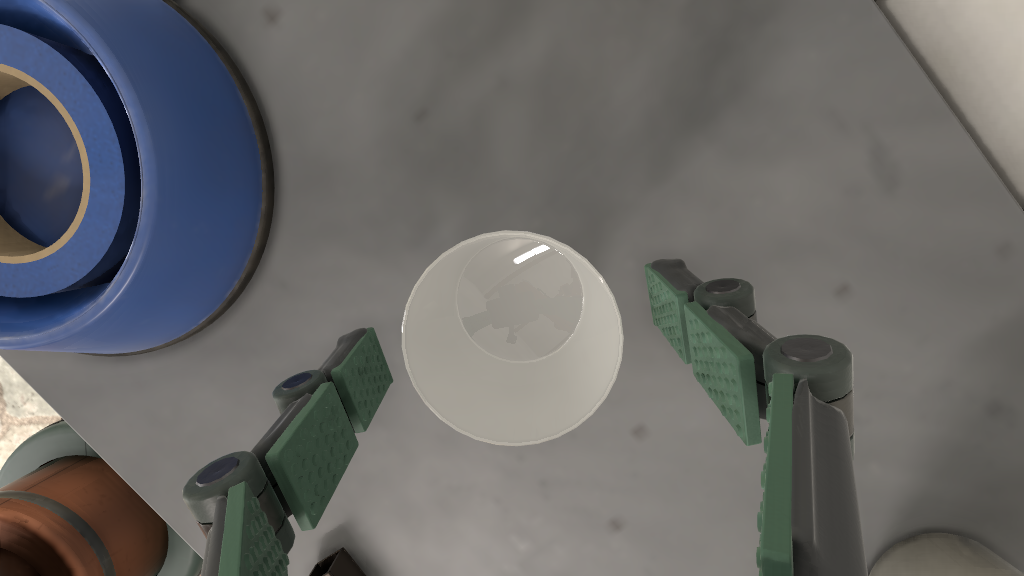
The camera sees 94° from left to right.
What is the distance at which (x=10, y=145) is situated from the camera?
0.236m

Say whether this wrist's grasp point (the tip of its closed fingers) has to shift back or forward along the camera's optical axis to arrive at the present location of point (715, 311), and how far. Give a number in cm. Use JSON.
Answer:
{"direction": "back", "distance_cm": 4.4}

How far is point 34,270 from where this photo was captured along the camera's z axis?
0.680 feet

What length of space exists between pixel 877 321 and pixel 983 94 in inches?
4.14

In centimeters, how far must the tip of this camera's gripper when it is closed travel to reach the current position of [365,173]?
12.4

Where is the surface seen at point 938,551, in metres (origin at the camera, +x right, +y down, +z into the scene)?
(0.211, 0.130, 0.237)

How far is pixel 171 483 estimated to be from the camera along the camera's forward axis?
0.893 ft

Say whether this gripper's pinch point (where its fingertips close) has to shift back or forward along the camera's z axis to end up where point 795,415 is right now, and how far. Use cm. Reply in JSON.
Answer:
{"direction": "back", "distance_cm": 8.6}

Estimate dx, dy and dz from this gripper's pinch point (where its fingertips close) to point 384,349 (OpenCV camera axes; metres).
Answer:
(-0.067, 0.014, 0.082)

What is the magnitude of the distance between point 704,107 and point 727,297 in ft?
0.427

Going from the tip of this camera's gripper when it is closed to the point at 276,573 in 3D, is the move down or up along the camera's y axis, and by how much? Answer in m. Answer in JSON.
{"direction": "down", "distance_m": 0.040}

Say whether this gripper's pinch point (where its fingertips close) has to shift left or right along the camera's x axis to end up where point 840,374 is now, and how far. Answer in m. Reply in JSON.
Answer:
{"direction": "right", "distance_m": 0.063}

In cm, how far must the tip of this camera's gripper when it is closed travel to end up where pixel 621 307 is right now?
9.0

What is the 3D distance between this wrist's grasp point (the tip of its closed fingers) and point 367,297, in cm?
10.9

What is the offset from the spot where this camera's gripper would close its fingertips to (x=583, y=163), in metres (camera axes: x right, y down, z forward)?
(0.034, -0.078, 0.061)

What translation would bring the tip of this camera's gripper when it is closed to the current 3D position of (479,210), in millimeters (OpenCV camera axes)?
(-16, -57, 67)

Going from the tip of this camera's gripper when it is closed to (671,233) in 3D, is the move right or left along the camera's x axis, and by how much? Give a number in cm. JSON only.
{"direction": "right", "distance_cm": 7.7}

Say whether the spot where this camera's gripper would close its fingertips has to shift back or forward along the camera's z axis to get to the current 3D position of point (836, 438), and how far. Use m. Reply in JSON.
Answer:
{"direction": "back", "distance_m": 0.084}

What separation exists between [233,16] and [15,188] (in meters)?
0.141

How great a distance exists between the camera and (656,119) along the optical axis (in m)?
0.225
